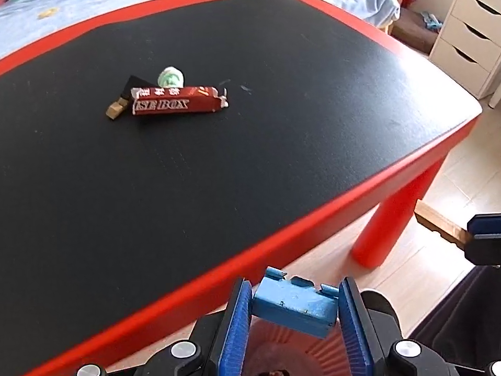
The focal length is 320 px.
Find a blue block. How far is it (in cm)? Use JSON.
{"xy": [294, 309], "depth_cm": 11.4}
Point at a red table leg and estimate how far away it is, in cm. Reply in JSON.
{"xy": [388, 223], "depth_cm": 62.2}
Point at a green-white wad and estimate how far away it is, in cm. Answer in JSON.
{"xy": [171, 76], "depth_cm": 28.9}
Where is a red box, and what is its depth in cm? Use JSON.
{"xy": [177, 106], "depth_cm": 27.4}
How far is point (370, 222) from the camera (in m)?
0.68
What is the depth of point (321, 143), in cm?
28.8
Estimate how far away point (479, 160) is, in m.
1.10
